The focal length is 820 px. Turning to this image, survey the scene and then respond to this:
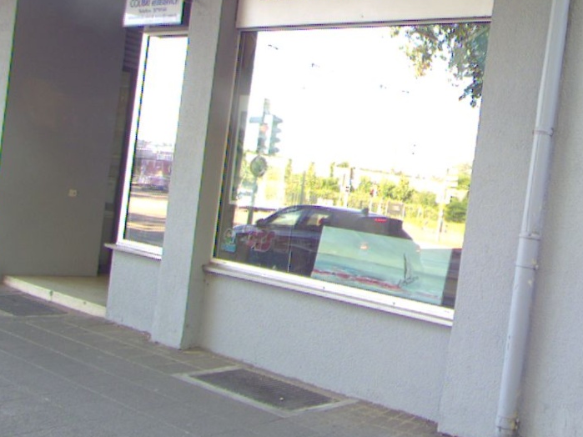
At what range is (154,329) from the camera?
275 inches

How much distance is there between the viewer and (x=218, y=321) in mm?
6681

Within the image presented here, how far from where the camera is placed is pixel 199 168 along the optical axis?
265 inches

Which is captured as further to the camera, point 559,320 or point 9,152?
point 9,152

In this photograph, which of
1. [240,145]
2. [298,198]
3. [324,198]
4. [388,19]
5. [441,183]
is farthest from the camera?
[324,198]

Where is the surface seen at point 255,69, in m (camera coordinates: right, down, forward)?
(-0.26, -1.13, 6.73)

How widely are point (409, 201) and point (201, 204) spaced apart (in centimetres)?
378

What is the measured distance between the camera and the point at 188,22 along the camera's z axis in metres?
7.02

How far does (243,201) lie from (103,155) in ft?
12.4

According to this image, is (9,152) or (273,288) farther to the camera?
(9,152)

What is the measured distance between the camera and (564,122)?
4359 millimetres

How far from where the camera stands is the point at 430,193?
9.64 metres

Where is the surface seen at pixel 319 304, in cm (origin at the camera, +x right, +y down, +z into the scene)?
(21, 59, 591)

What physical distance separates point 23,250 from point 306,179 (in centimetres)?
306

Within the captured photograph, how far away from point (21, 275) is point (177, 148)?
3336 mm

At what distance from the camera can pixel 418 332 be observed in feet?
17.1

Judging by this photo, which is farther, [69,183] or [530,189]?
[69,183]

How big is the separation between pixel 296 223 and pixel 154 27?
268 centimetres

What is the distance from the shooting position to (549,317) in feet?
14.3

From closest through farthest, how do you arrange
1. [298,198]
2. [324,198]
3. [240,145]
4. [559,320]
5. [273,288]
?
1. [559,320]
2. [273,288]
3. [240,145]
4. [298,198]
5. [324,198]

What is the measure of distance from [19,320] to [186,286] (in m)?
1.76

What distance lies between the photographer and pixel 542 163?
4.34 metres

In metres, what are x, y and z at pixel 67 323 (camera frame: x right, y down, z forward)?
(-1.89, 0.89, 7.66)
